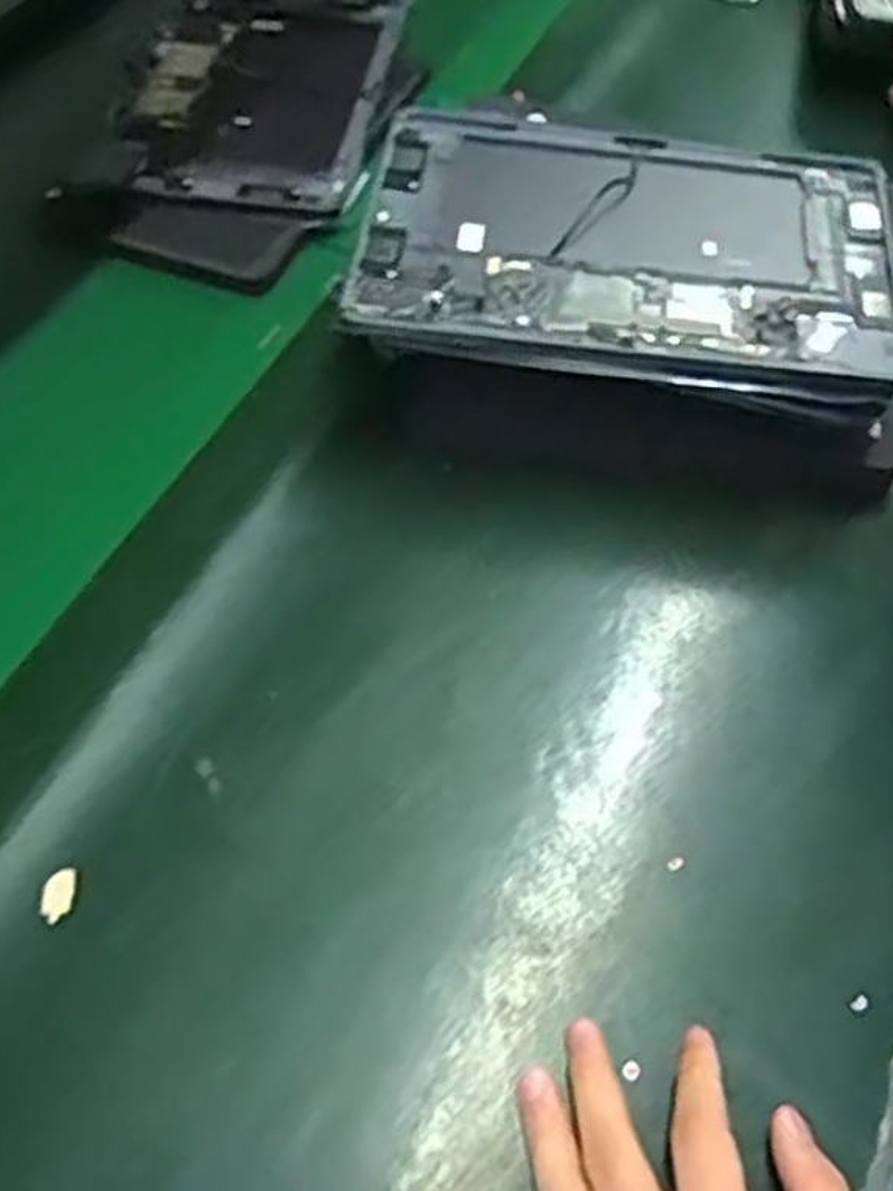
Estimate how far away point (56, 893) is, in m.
0.420
